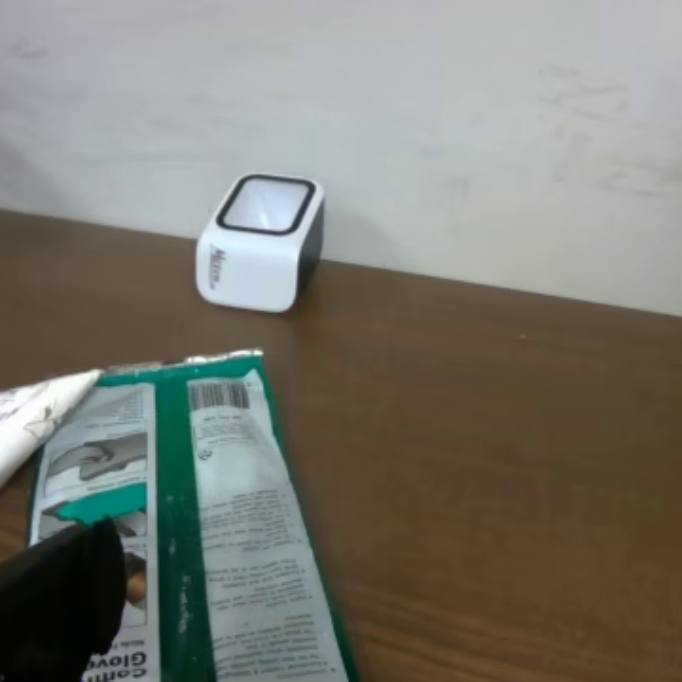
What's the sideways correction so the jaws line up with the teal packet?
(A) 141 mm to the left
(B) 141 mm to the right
A
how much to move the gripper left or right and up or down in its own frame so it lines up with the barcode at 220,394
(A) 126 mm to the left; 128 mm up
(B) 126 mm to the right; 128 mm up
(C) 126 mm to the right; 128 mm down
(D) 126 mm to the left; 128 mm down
D
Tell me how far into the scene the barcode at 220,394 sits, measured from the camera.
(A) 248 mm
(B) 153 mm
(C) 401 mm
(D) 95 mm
C
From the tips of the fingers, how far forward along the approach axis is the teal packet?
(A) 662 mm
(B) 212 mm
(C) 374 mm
B
